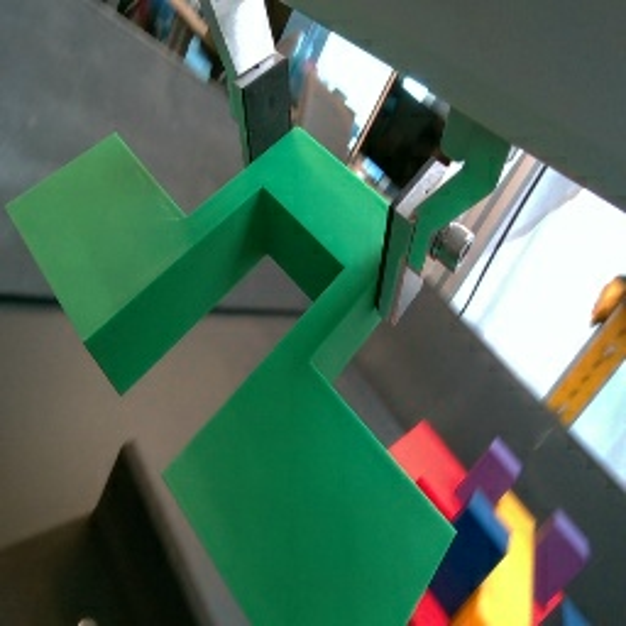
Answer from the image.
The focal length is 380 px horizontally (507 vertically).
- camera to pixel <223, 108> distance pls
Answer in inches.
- I'd estimate 19 in.
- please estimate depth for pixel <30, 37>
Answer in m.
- Estimated at 0.30 m.
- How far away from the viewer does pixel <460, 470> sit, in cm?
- Roughly 43 cm.
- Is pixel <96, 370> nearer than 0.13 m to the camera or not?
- No.
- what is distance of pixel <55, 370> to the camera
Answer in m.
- Somewhere near 0.26 m.
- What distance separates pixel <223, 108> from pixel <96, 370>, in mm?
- Best guess: 301 mm.
